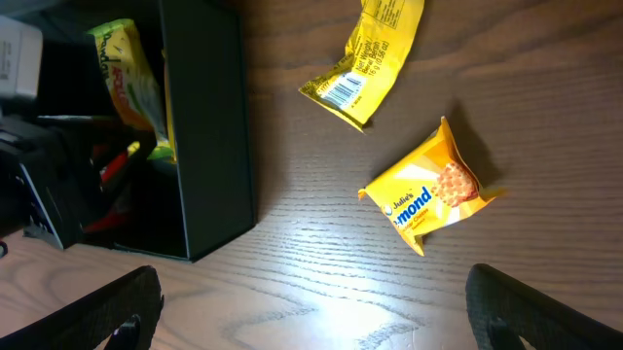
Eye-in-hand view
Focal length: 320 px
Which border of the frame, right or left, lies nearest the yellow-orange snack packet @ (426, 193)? right
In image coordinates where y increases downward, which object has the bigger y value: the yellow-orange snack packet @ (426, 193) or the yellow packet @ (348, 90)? the yellow-orange snack packet
